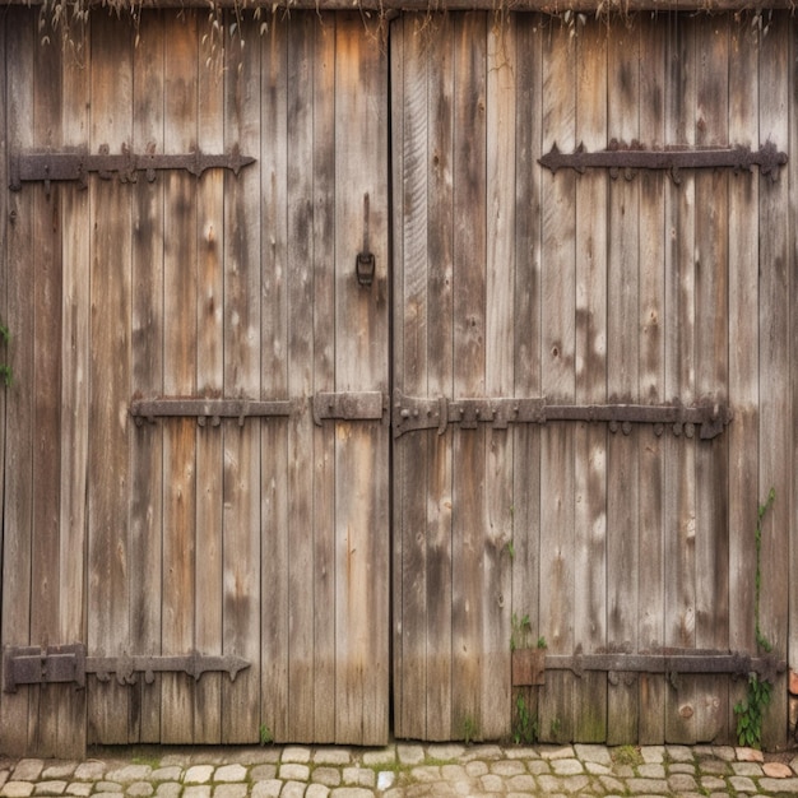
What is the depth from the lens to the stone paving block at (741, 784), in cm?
357.0
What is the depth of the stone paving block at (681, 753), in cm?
379.8
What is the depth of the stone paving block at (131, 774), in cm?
368.7
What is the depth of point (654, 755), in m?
3.80
